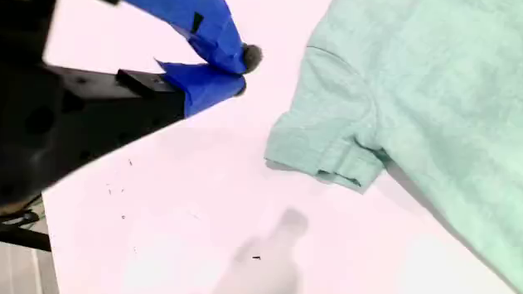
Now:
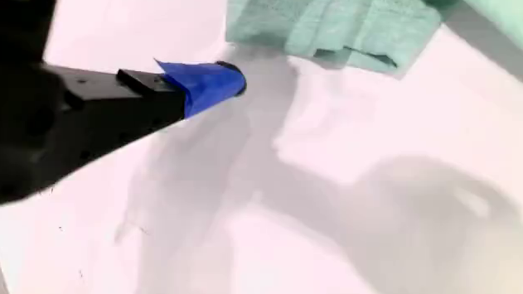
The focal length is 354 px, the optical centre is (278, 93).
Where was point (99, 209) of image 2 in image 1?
[153, 195]
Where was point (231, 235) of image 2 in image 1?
[255, 210]
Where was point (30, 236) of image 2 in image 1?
[81, 217]
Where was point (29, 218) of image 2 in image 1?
[83, 203]
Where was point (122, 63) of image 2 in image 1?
hidden
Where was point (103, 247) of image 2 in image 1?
[150, 222]
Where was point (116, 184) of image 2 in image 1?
[172, 178]
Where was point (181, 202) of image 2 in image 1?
[222, 190]
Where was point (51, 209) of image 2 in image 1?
[108, 197]
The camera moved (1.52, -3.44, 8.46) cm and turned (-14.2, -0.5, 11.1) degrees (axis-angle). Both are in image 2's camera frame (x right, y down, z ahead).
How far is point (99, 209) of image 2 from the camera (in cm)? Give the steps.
Match in image 1: (153, 195)
Lens distortion: too large to triangulate
Estimated depth ~ 18.4 cm
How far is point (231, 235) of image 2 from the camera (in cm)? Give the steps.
Match in image 1: (255, 210)
Lens distortion: too large to triangulate
Estimated depth ~ 13.1 cm
